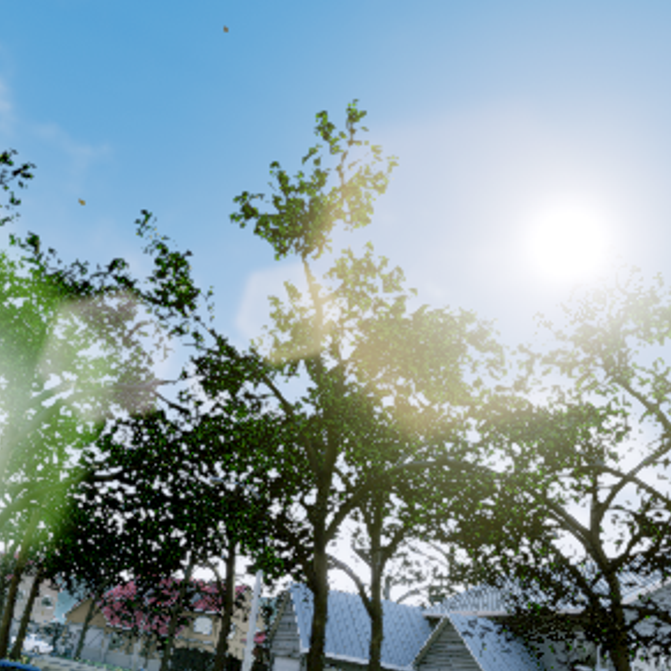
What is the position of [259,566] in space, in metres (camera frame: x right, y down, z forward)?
(-2.21, 6.19, 19.54)

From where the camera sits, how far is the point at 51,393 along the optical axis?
17.5 meters

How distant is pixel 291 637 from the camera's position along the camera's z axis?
3923 cm

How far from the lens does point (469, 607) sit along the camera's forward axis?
1550 inches

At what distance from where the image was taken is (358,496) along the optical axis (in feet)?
76.1

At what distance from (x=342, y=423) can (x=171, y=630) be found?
3382 cm

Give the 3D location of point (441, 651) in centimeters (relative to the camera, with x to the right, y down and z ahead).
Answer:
(440, 1458, 3515)

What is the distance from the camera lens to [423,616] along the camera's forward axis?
1672 inches

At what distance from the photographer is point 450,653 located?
34381 millimetres

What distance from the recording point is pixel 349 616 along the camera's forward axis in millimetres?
40028

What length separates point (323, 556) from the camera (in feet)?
78.7

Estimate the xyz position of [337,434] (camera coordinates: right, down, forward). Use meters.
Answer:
(-0.20, 3.37, 24.84)

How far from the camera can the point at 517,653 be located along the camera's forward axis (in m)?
33.5
